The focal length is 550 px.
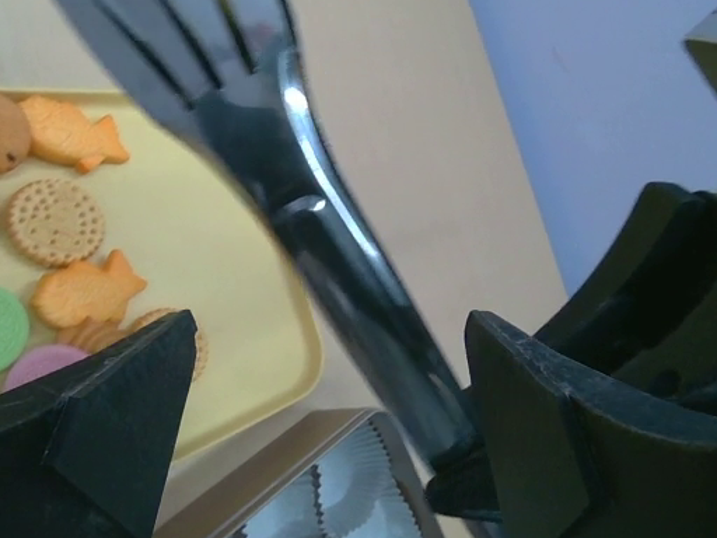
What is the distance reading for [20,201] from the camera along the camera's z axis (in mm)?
277

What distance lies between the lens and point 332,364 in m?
0.418

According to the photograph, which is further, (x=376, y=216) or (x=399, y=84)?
(x=399, y=84)

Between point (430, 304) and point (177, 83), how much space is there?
0.433m

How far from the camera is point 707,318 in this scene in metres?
0.145

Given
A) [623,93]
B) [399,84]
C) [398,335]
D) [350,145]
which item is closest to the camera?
[398,335]

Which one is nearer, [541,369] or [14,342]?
[541,369]

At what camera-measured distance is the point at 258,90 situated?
0.367 feet

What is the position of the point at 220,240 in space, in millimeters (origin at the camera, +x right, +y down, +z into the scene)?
(-94, -20, 370)

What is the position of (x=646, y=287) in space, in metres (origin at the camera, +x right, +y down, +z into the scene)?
(0.092, 0.006, 0.175)

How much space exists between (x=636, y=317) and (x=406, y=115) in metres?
0.428

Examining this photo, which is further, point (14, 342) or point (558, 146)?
point (558, 146)

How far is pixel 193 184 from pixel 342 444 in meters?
0.202

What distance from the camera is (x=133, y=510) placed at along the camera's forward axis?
111mm

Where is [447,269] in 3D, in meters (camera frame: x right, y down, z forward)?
(0.090, 0.001, 0.556)

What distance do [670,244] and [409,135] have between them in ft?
1.362

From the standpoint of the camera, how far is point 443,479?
170 millimetres

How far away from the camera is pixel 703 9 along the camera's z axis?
585 millimetres

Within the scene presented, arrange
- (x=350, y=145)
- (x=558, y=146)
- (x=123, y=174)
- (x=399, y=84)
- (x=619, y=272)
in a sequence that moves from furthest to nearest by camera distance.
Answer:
1. (x=558, y=146)
2. (x=399, y=84)
3. (x=350, y=145)
4. (x=123, y=174)
5. (x=619, y=272)

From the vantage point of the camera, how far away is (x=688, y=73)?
23.87 inches

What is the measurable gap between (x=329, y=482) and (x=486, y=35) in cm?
62.5

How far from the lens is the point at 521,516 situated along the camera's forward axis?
110mm
